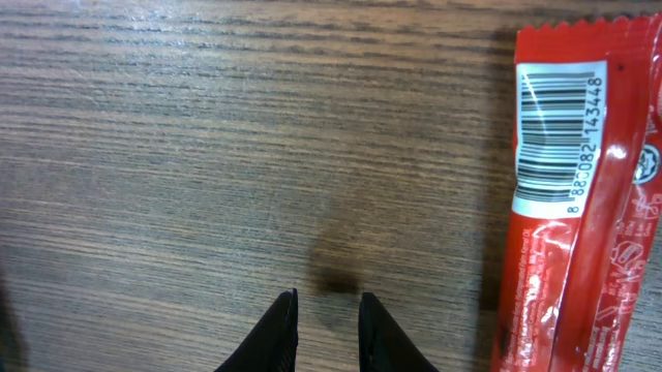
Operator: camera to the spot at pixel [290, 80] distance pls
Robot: I'd estimate 3.3 inches.
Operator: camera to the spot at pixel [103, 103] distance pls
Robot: I'd estimate 3.7 inches.
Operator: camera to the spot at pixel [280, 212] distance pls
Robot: I'd estimate 3.8 inches.
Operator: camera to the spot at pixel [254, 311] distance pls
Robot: I'd estimate 4.3 inches.
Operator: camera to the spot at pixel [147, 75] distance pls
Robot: I'd estimate 3.5 inches.
